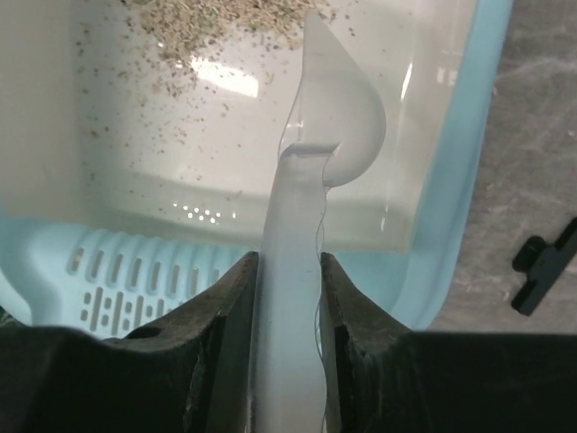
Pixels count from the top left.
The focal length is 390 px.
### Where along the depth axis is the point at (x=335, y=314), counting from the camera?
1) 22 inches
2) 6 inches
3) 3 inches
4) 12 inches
3)

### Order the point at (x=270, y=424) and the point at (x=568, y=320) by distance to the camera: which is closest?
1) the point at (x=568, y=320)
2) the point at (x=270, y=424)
2)

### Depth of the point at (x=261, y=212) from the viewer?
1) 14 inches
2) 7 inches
1)

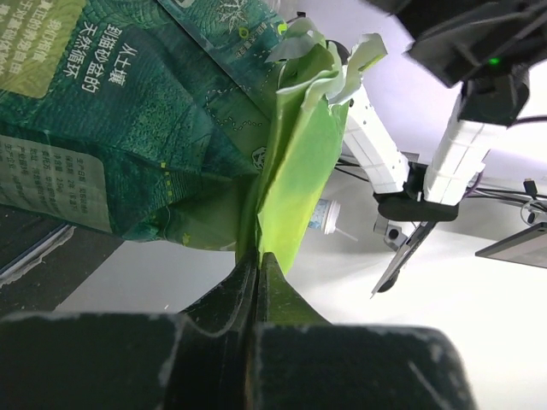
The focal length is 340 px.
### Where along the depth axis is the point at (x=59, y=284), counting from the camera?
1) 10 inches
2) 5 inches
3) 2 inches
1)

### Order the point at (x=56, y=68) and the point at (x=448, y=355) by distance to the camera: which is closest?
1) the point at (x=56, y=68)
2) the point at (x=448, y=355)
2)

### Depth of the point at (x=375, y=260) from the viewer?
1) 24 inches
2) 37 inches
2)

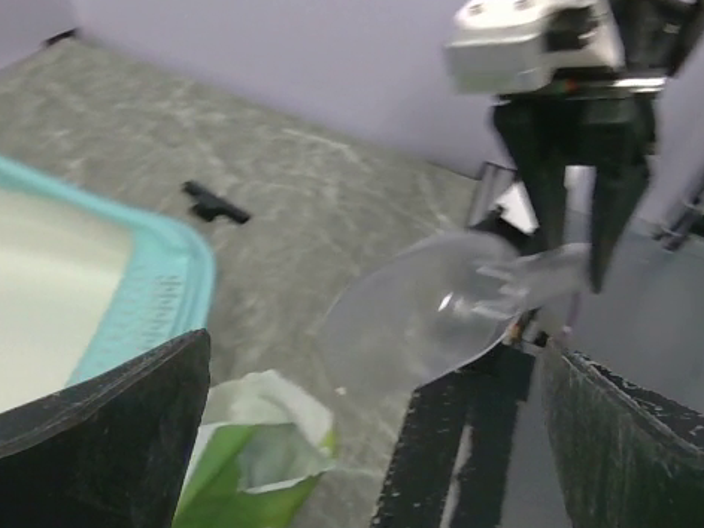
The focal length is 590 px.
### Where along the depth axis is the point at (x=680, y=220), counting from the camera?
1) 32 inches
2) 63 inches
1)

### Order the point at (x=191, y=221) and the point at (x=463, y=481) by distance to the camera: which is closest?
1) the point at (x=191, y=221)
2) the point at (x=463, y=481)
2)

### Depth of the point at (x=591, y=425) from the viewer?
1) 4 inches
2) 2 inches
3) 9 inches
1)

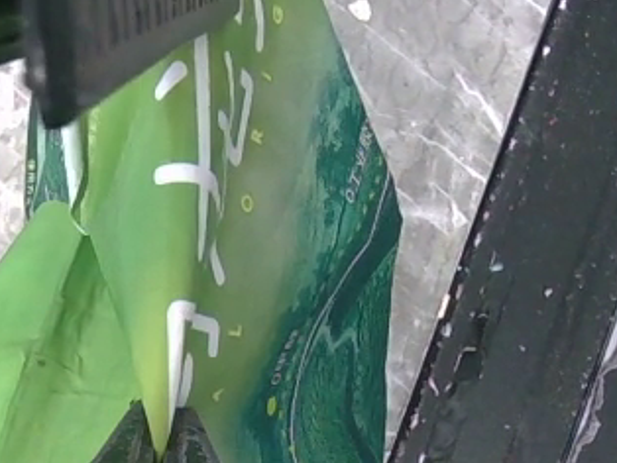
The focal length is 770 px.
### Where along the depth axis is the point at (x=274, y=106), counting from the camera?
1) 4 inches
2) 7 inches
2)

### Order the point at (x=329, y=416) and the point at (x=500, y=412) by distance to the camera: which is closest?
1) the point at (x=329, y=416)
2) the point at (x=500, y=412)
1)

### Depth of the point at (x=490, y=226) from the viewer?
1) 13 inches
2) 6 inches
1)

